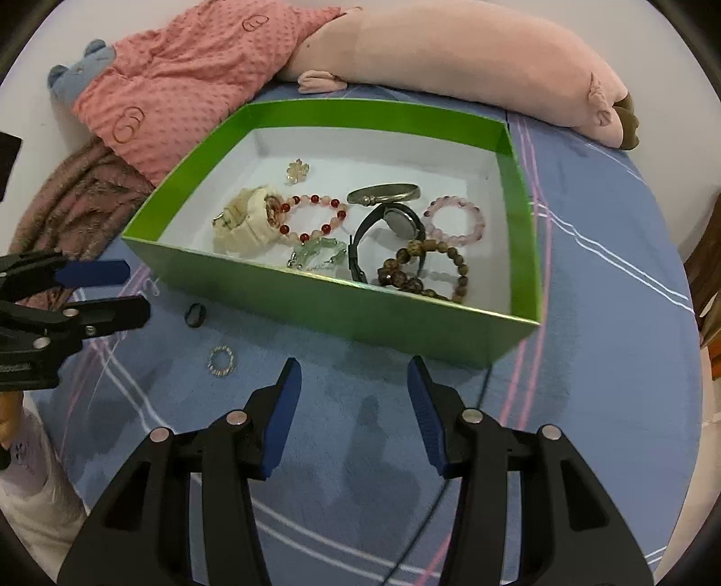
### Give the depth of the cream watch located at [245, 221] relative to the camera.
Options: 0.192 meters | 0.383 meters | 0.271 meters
0.192 meters

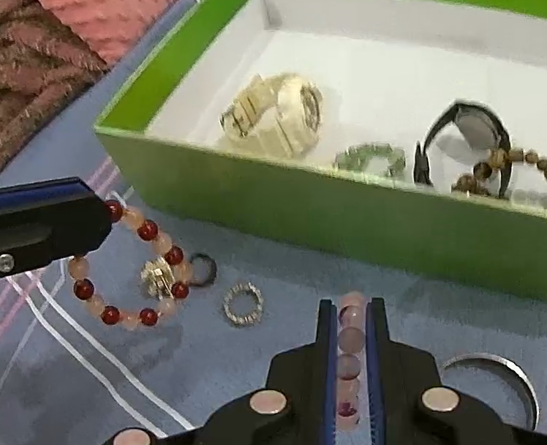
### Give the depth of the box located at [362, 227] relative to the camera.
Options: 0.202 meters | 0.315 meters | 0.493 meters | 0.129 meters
0.202 meters

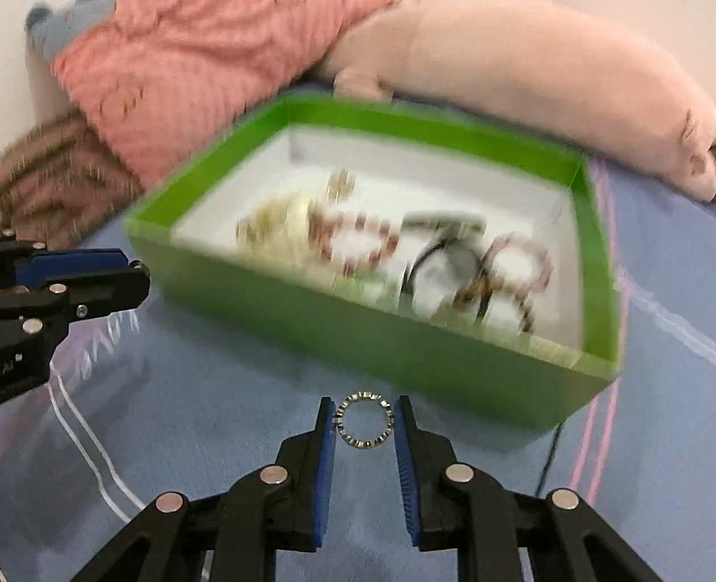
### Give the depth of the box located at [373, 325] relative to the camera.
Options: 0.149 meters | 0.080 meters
0.149 meters

